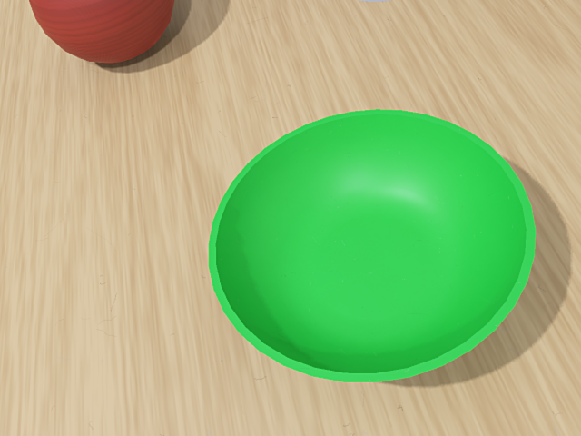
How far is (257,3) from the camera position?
0.371m

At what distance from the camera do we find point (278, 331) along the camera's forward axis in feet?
0.723

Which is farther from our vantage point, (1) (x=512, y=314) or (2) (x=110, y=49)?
(2) (x=110, y=49)

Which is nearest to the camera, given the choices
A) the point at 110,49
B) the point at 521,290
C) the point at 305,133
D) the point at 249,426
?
the point at 521,290

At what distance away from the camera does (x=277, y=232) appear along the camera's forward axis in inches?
9.97

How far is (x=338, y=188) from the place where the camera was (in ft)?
0.861

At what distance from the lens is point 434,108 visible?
29.0 cm

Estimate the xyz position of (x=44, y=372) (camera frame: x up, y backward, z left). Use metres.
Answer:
(-0.065, -0.250, 0.103)

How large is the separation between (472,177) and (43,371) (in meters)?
0.194

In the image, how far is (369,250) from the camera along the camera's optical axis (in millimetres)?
247

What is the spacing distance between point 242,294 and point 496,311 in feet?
0.299

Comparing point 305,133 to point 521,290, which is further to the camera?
point 305,133

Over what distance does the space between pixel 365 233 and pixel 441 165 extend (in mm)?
42

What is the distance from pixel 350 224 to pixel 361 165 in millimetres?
27

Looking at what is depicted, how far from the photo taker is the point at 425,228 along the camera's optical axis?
9.74 inches

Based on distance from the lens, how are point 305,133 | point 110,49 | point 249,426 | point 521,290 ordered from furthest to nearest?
point 110,49
point 305,133
point 249,426
point 521,290

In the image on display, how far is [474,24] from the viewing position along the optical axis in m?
0.319

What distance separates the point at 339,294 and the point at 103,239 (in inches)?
4.75

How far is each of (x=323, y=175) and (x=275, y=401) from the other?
0.097 metres

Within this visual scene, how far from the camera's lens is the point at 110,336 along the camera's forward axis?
0.253 meters

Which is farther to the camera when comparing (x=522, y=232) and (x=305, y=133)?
(x=305, y=133)

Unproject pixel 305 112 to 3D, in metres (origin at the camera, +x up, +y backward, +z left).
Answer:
(0.055, -0.307, -0.008)

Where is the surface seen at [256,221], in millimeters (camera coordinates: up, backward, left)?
(-1, -249, 14)
